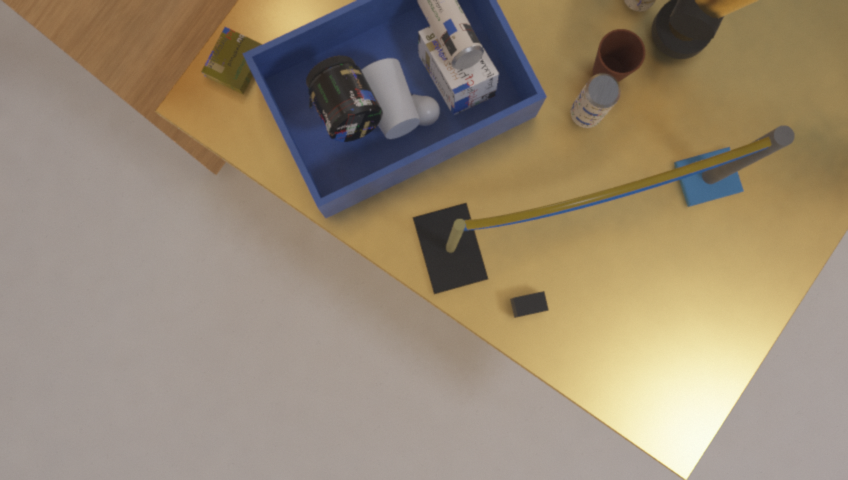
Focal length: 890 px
By my estimate, the spot at pixel <377, 35> is 1.45m from the camera.
The camera is separated from the spot at pixel <273, 85> by 1.44m.
Looking through the camera, the cup at <392, 97> is about 1.33m away.
The spot at pixel <321, 150> lies at roughly 1.43m from the camera.
Of the spot at pixel <430, 322> and the spot at pixel <385, 112>, the one farther from the camera is the spot at pixel <430, 322>.
From the lens, the can at <595, 100> is about 1.31m away.
The jar at <343, 99> lies at roughly 1.26m from the camera.
